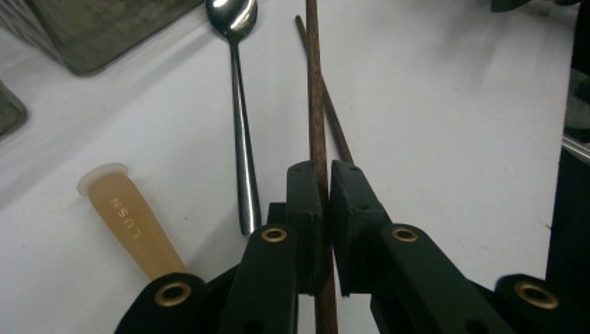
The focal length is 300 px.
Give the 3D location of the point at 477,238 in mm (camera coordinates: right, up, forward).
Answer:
(97, -38, 160)

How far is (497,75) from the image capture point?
229 mm

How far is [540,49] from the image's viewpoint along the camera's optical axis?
252 mm

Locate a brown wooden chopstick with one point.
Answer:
(316, 118)

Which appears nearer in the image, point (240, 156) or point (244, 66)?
point (240, 156)

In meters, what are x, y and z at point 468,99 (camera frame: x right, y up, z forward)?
(0.122, 0.048, 0.211)

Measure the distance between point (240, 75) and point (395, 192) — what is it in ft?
0.383

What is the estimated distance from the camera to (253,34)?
8.36 inches

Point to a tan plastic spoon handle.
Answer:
[131, 223]

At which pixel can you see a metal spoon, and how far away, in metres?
[237,118], 0.173 metres

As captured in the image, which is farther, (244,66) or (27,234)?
(244,66)

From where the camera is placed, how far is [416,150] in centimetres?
18.3

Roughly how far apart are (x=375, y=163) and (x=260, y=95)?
0.080m

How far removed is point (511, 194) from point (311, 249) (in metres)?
0.159

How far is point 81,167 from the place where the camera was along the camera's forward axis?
147 mm

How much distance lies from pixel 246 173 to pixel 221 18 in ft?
0.369

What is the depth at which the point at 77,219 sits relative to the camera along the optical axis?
135mm

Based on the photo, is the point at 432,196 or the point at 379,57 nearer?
the point at 432,196

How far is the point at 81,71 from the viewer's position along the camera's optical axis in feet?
0.556

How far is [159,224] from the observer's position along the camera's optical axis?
12.8 centimetres
